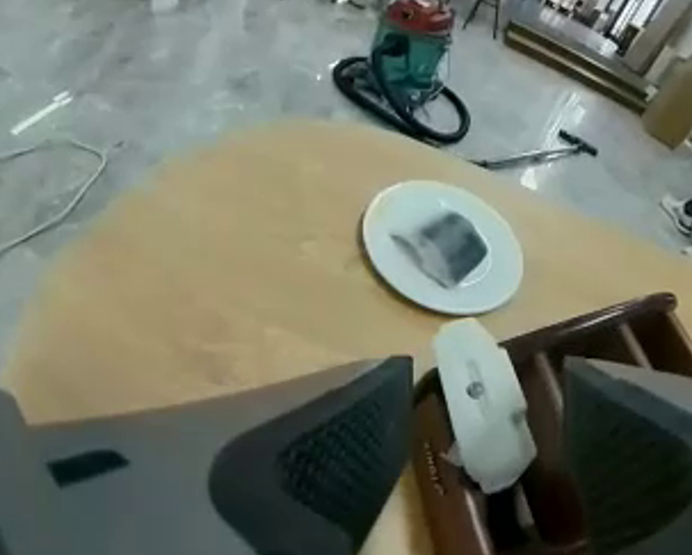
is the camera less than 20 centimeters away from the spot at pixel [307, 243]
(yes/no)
no
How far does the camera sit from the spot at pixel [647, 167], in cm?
About 157 centimeters.
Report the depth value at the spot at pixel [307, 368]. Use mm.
I'd estimate 236 millimeters.
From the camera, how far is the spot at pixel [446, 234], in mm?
It's 287 millimeters away.
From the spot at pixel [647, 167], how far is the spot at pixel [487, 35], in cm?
About 200 centimeters, straight-line.
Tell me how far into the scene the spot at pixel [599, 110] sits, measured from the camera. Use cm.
Roughly 202 centimeters.
